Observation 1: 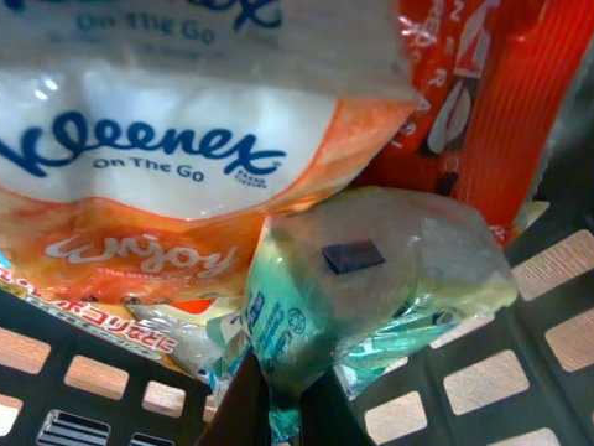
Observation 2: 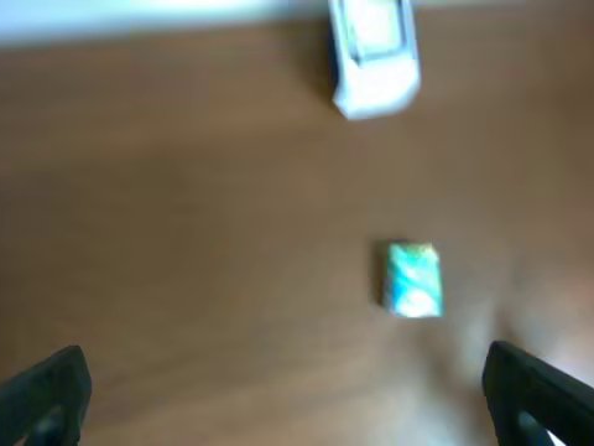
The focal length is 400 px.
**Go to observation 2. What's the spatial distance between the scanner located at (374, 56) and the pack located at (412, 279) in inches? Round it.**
Somewhere around 10 inches.

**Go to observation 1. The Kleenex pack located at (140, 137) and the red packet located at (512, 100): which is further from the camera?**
The farther one is the red packet.

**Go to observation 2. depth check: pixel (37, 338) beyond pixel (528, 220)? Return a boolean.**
False

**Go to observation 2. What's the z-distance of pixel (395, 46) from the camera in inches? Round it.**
About 18 inches from the camera.

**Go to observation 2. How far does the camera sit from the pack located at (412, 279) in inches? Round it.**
The camera is 18 inches from the pack located at (412, 279).

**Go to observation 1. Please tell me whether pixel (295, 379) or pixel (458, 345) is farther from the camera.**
It would be pixel (458, 345).

